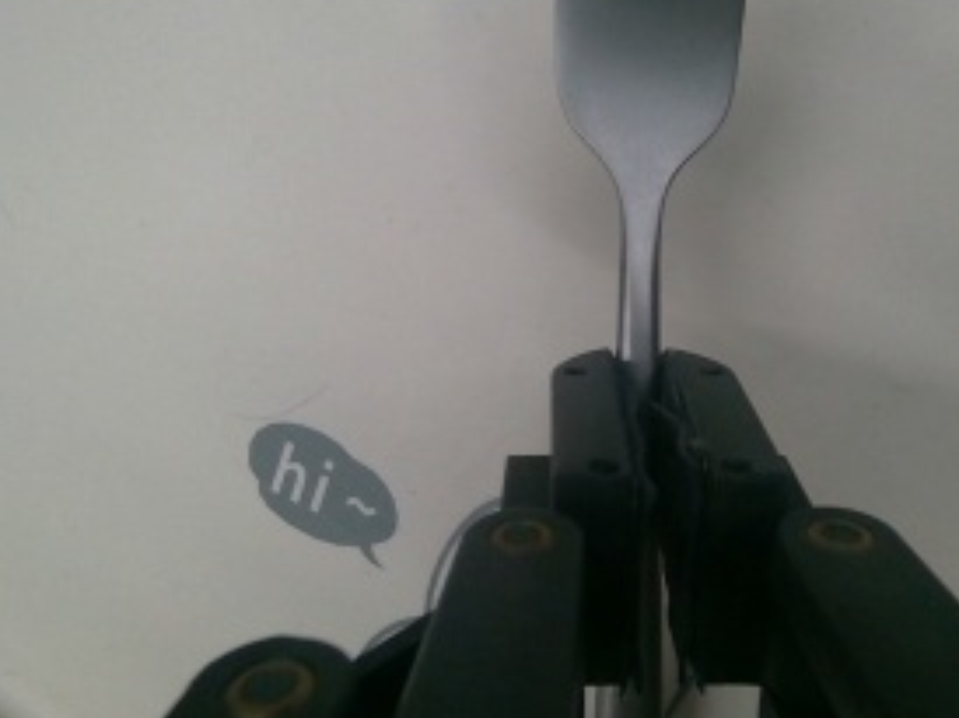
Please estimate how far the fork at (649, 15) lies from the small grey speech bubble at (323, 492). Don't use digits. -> ten centimetres
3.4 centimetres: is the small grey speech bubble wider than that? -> no
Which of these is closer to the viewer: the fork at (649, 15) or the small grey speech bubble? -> the fork
